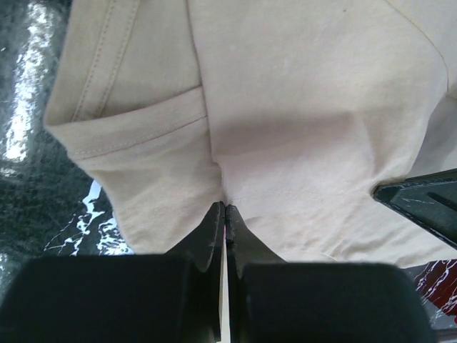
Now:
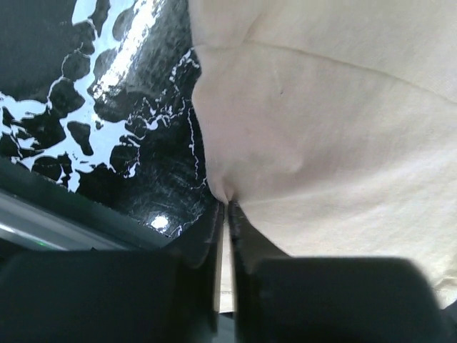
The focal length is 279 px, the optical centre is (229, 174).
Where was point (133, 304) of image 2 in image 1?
on the gripper
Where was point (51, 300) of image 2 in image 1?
on the gripper
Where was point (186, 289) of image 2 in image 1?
on the gripper
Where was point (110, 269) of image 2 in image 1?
on the gripper
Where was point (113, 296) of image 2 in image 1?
on the gripper
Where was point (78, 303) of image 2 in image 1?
on the gripper
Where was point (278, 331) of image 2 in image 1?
on the gripper
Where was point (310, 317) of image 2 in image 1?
on the gripper
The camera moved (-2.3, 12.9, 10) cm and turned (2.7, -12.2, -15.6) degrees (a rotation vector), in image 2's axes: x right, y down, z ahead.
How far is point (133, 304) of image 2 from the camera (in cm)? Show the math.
In image 1: it moves with the camera, so can't triangulate
Estimated depth ~ 3.1 cm
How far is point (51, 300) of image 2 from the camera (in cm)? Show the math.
In image 1: it moves with the camera, so can't triangulate
Estimated depth ~ 3.1 cm
